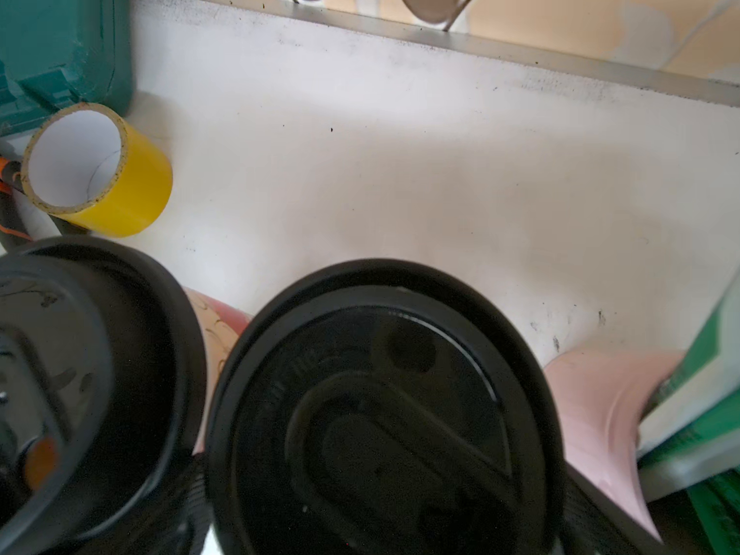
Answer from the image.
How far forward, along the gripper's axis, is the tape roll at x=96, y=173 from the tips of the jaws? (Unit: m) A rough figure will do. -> Depth-wise, along the approach, the tape roll at x=96, y=173 lies in front of the fingers by 0.24 metres.
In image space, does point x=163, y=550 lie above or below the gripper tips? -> In the frame, point x=163, y=550 is below the gripper tips.
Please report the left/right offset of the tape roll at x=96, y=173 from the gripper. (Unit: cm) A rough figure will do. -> The side-to-side move that centers the gripper on the tape roll at x=96, y=173 is 25 centimetres left.
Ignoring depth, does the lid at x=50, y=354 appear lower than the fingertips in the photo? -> No.
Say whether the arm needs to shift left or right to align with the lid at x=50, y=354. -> The lateral correction needed for the lid at x=50, y=354 is to the left.
